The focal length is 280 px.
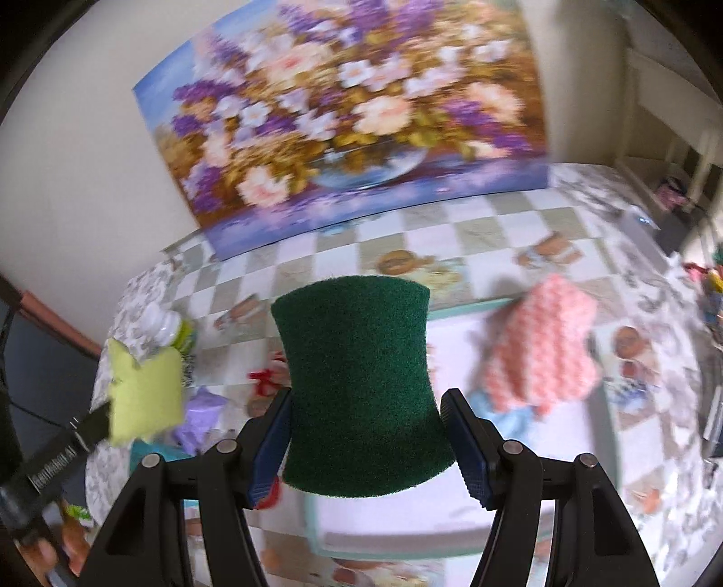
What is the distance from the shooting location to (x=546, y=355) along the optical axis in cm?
19.3

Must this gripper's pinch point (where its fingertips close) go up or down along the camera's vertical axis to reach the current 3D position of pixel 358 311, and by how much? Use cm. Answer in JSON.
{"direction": "up", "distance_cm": 3.9}

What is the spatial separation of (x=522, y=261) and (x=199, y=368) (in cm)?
46.8

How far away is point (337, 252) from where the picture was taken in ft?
1.251

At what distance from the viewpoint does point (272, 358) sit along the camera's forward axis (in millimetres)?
332

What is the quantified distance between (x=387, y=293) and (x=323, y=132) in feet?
1.022

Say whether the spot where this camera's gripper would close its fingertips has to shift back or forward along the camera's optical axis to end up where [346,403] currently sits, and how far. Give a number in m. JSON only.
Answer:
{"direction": "back", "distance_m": 0.026}

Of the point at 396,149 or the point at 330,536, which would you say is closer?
the point at 330,536

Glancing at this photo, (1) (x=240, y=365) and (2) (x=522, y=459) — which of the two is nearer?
(2) (x=522, y=459)

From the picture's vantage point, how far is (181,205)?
0.463 metres

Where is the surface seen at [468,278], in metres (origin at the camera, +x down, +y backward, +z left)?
(-0.046, -0.305, -0.118)

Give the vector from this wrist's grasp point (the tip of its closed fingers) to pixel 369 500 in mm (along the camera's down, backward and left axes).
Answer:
(137, -95, -2)

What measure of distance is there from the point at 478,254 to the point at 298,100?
1.020 feet

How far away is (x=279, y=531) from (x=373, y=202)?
44.7 centimetres

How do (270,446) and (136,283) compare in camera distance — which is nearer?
(270,446)

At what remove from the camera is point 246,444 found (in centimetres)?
7.6

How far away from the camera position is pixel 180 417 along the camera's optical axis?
12.6cm

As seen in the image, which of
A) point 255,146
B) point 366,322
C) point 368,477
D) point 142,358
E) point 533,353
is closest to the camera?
point 368,477

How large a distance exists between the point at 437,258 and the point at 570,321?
181mm

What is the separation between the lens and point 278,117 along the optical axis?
0.949ft

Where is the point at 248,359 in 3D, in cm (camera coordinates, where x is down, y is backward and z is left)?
(5.4, -34.2, 15.7)

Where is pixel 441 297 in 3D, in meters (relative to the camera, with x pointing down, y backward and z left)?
(-0.024, -0.305, -0.084)

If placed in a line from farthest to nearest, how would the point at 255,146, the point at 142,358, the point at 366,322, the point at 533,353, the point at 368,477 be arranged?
the point at 142,358 > the point at 255,146 > the point at 533,353 > the point at 366,322 > the point at 368,477

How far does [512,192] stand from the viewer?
0.349 meters

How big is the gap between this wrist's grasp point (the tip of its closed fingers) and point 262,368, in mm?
242

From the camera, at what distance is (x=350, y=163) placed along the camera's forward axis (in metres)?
0.342

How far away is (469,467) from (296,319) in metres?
0.087
